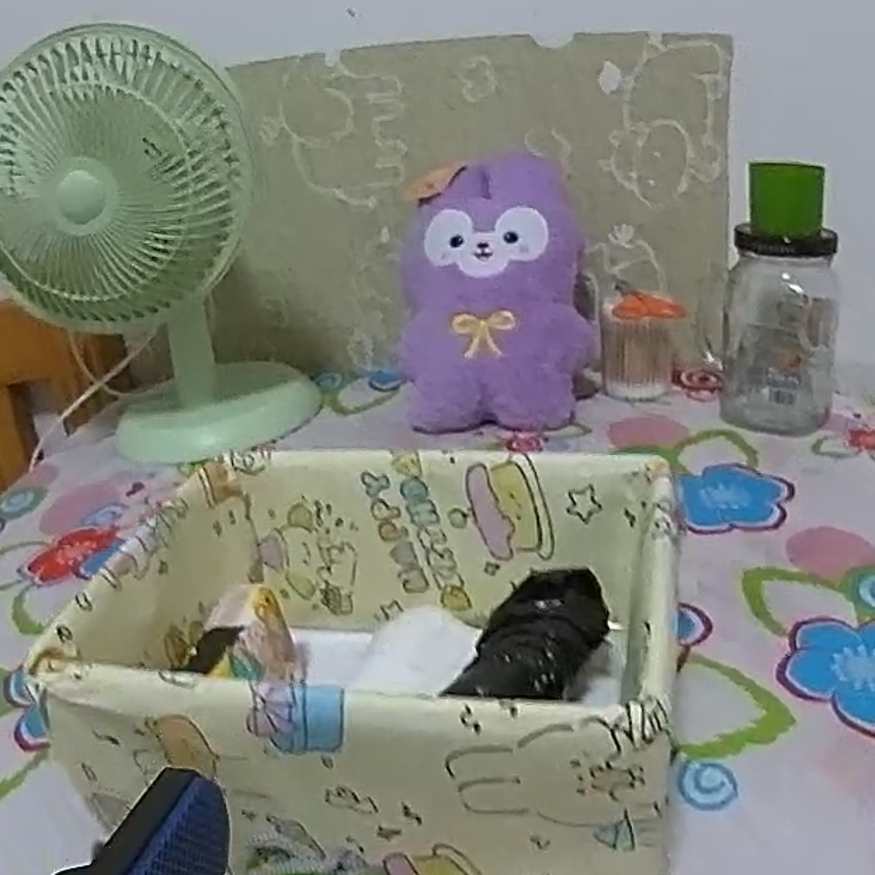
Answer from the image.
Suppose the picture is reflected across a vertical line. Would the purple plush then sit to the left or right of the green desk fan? left
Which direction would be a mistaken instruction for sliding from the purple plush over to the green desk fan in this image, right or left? right
